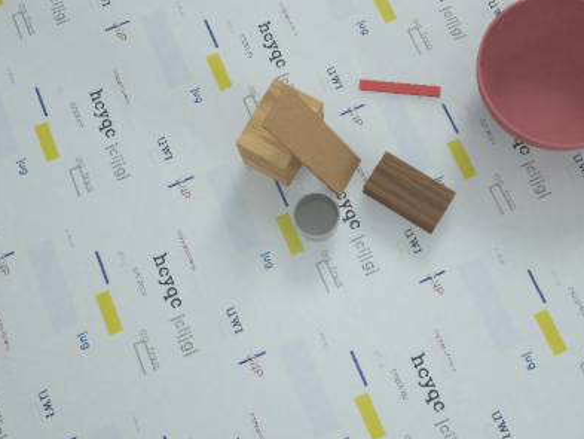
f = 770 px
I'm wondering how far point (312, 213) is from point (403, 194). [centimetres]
9.1 centimeters
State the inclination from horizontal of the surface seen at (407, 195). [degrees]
0°
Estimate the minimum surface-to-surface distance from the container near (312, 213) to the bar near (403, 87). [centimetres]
12.4 centimeters
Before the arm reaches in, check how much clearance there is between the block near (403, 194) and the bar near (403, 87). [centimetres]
7.1 centimeters
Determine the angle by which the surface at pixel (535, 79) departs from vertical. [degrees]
90°
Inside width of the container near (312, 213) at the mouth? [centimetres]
4.2 centimeters
